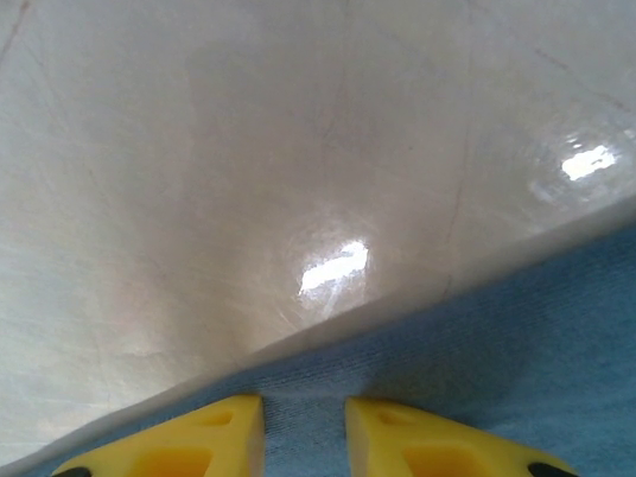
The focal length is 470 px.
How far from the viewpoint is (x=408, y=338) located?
7.5 cm

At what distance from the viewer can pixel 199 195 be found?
0.214 feet

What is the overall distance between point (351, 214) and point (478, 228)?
1.8 cm

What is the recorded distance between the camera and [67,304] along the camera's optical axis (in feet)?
0.260

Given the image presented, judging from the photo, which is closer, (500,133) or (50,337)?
(500,133)

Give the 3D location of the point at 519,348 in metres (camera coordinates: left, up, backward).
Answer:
(-0.031, -0.017, -0.073)

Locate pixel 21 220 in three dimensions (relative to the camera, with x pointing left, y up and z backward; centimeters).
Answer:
(4.6, 0.3, -6.9)

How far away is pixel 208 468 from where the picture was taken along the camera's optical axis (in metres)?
0.063

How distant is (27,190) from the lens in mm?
66

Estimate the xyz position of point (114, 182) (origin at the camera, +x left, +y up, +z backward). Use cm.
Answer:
(2.9, 0.8, -6.5)

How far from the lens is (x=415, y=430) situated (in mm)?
73

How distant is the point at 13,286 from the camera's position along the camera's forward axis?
0.078 m

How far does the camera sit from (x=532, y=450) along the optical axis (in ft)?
0.220

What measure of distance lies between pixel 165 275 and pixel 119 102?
0.028 m

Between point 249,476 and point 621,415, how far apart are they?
0.063 meters

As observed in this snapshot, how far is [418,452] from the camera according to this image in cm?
7.0

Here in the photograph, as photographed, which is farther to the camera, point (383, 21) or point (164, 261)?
point (164, 261)

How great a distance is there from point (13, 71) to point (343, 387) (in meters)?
0.068

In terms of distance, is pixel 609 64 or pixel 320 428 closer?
pixel 609 64
